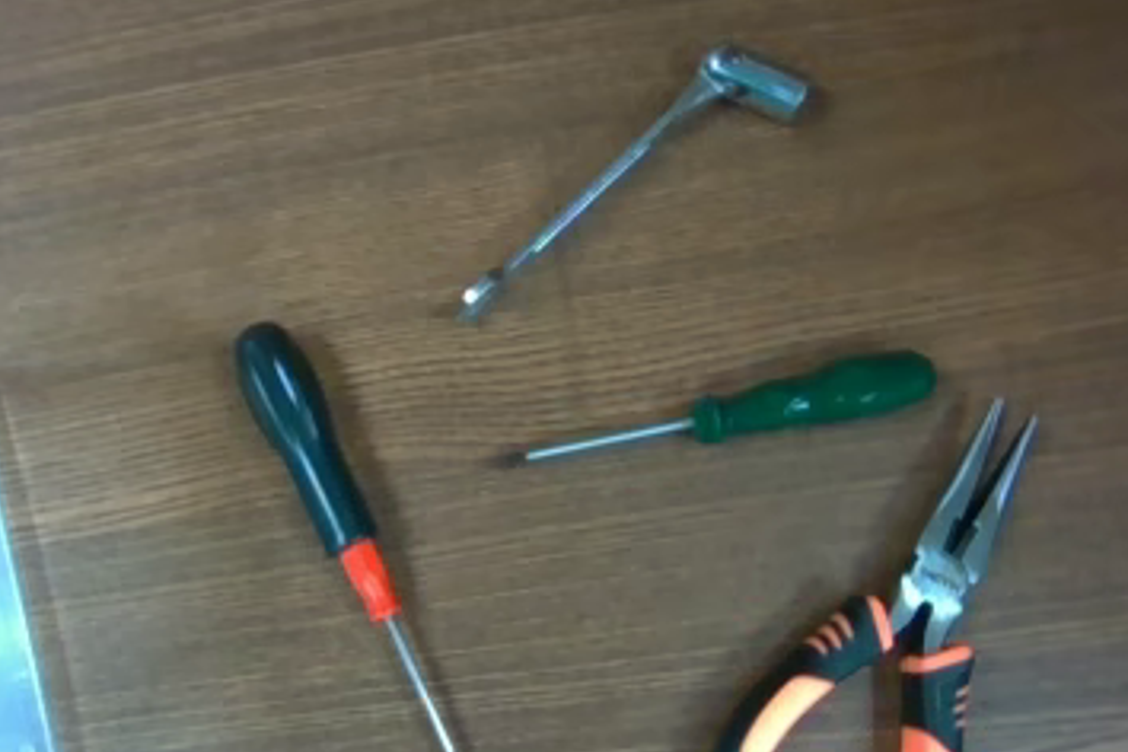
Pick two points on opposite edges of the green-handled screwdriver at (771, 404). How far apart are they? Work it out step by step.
Physical span ≈ 12.8 cm
Edge pixels: (513, 456), (931, 373)
Span in pixels = √((931 − 513)² + (456 − 373)²) = 426 px
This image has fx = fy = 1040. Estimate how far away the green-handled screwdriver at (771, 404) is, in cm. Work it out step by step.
Depth = focal length × physical span ÷ span in pixels = 1040 × 12.8 ÷ 426 = 31.2 cm
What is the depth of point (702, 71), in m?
0.34
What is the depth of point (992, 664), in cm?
30.8
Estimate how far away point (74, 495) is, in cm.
33.2
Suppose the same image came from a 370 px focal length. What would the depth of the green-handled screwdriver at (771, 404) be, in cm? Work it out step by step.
Depth = focal length × physical span ÷ span in pixels = 370 × 12.8 ÷ 426 = 11.1 cm
